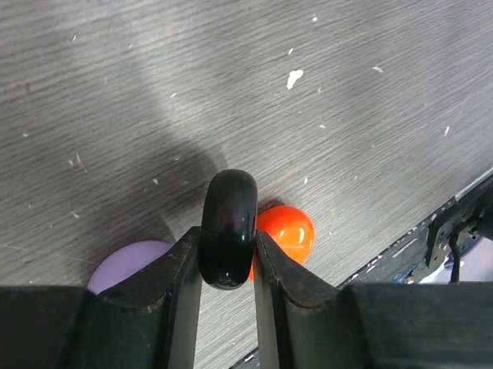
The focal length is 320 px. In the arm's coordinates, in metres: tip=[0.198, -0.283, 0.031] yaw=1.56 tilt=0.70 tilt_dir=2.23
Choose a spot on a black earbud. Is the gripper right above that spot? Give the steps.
Black earbud: at (226, 242)
Going straight down, the gripper lands at: (207, 216)
Offset right in the image ≈ -0.016 m, after correcting for the viewing angle (in raw pixels, the point is right of the landing spot)
Offset up in the image ≈ 0.016 m, after correcting for the viewing angle (in raw pixels, the point is below the landing spot)
Image right, in the arm's axes = (cos(yaw), sin(yaw)) = (cos(1.56), sin(1.56)) = (0.011, 1.000)
Image up, in the arm's axes = (-sin(yaw), cos(yaw)) = (-1.000, 0.011)
Move = offset right · image right + offset up · image up = -0.016 · (0.011, 1.000) + 0.016 · (-1.000, 0.011) = (-0.016, -0.016) m
Goal = tip + move = (0.198, -0.283) + (-0.016, -0.016) = (0.182, -0.299) m
Length of the move = √((-0.016)² + (-0.016)²) = 0.023 m
Lined up (within 0.02 m)? 0.023 ≥ 0.02, so no
